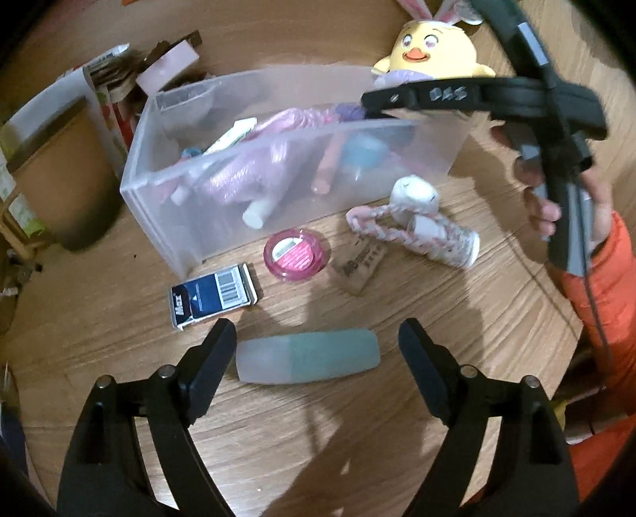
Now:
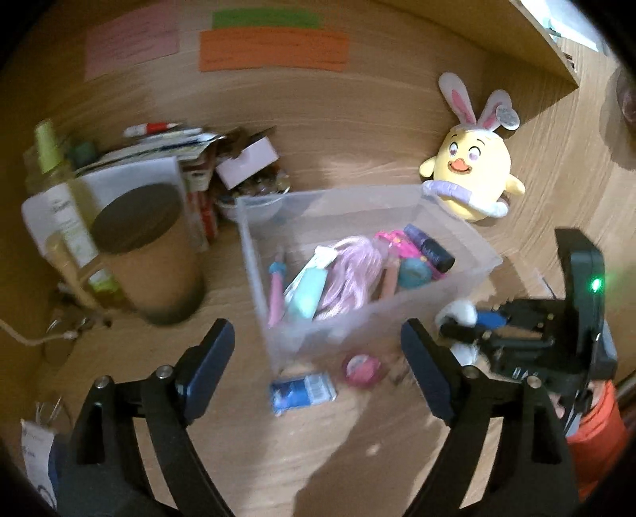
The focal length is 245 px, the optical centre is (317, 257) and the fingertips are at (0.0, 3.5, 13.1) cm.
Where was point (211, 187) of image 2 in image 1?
[133, 101]
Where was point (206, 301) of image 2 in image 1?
[121, 214]
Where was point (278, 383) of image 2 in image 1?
[180, 285]
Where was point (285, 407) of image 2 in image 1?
[189, 319]
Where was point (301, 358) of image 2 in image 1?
[213, 251]
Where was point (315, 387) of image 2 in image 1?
[227, 286]
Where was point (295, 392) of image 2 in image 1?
[202, 296]
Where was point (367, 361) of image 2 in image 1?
[301, 243]
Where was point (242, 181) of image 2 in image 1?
[163, 86]
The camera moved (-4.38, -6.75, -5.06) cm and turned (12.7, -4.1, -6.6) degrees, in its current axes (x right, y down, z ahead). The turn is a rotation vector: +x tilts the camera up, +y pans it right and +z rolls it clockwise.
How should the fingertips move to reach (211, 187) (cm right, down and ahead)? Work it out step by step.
Match in image 1: (133, 101)
Lens distortion: too large to triangulate
Depth by eye ≈ 28.1 cm
Right of the camera ≈ -13.5 cm
Down from the camera ≈ -8.9 cm
Offset = (right, down, depth) − fingertips = (-13.5, -8.9, 28.1) − (0.0, 3.5, 13.1) = (-13.5, -12.4, 15.0) cm
Between the fingers? no
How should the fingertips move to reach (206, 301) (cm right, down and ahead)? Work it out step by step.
Match in image 1: (121, 214)
Lens distortion: too large to triangulate
Depth by eye ≈ 23.9 cm
Right of the camera ≈ -11.9 cm
Down from the camera ≈ 4.6 cm
Offset = (right, down, depth) − fingertips = (-11.9, 4.6, 23.9) − (0.0, 3.5, 13.1) = (-11.9, 1.1, 10.8) cm
Between the fingers? no
